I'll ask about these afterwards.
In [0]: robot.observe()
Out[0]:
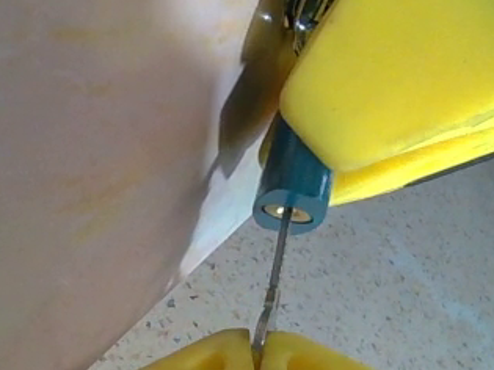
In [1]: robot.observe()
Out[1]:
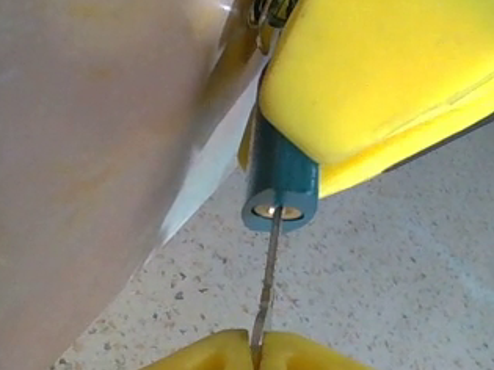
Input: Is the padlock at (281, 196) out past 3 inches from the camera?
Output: Yes
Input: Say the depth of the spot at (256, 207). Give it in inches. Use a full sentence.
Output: In this image, the depth of the spot at (256, 207) is roughly 3.7 inches.
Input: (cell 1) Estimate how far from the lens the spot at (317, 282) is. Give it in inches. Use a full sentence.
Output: The photo places the spot at (317, 282) at a depth of 11.2 inches.
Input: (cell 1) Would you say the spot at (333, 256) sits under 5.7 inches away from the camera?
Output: No
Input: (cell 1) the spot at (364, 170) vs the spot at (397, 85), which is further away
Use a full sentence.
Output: Between the spot at (364, 170) and the spot at (397, 85), the object deeper in the scene is the spot at (364, 170).
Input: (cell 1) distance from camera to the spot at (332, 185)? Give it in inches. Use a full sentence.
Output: The camera's distance to the spot at (332, 185) comes out to 4.2 inches.
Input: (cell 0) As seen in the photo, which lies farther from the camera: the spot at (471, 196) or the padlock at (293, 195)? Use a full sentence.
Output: Between the spot at (471, 196) and the padlock at (293, 195), the more distant from the lens is the spot at (471, 196).
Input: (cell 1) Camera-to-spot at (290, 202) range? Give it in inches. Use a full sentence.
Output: The distance between the lens and the spot at (290, 202) is 3.6 inches.
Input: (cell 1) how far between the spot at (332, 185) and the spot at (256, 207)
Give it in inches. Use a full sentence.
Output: From the spot at (332, 185) to the spot at (256, 207) it is 0.7 inches.
